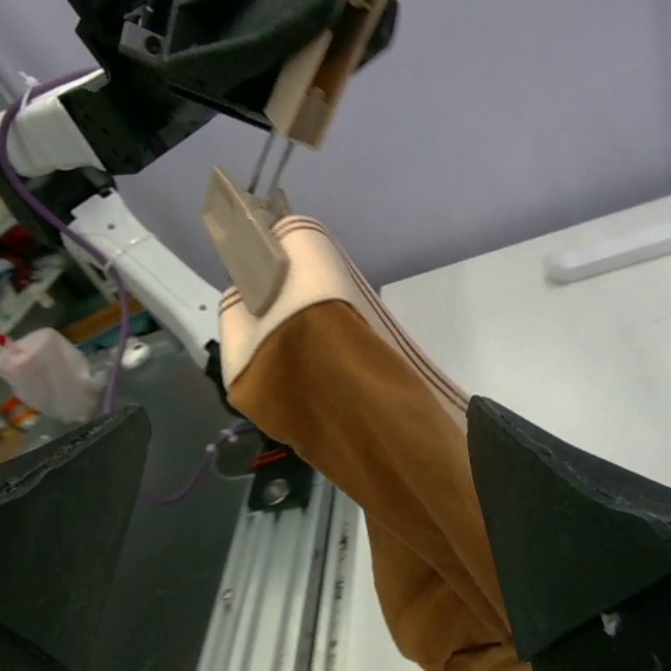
How far apart sideways are the gripper tips and the paler peach cloth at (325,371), and in what direction? Measure in cm. Positive means right. 0.5
